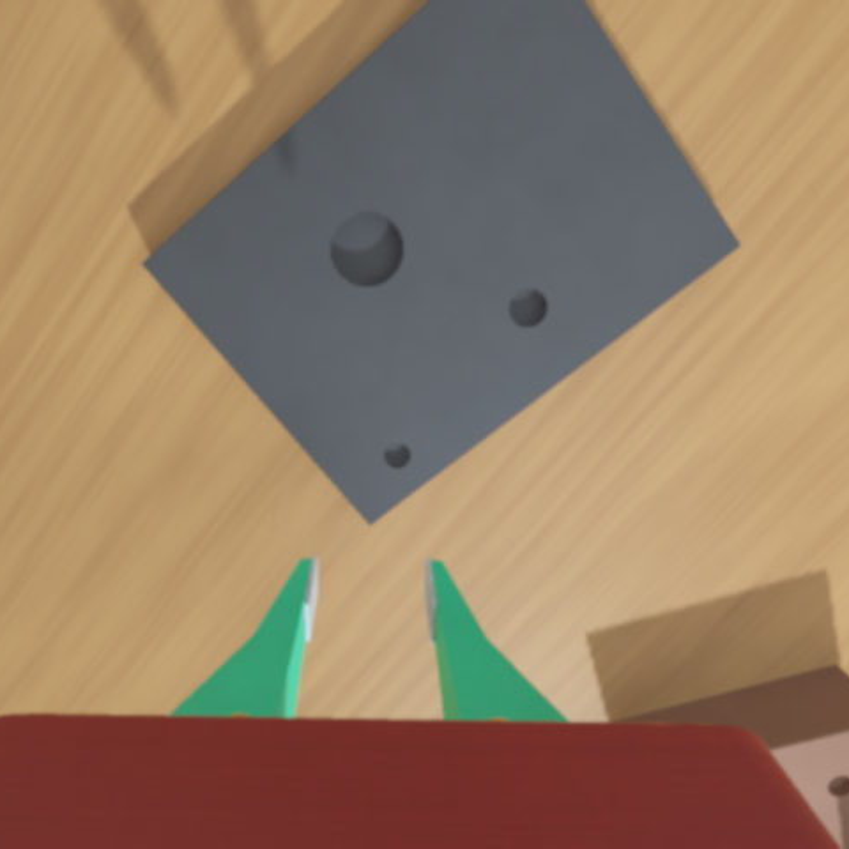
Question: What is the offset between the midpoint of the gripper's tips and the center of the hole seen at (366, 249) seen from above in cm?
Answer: 8 centimetres.

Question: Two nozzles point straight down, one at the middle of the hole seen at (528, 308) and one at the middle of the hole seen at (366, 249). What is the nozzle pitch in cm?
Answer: 6 centimetres.

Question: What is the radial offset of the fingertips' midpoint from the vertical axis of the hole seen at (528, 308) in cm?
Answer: 8 centimetres.

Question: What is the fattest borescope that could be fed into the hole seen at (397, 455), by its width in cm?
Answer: 1 centimetre.

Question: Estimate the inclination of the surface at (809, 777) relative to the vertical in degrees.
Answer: 90 degrees.

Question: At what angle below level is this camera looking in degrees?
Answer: 76 degrees.

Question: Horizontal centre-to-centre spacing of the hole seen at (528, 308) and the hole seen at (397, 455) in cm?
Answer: 7 centimetres.

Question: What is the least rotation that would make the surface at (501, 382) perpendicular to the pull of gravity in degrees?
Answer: 0 degrees.

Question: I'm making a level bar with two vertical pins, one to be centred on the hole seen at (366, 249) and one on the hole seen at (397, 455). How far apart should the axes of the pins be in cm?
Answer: 7 centimetres.

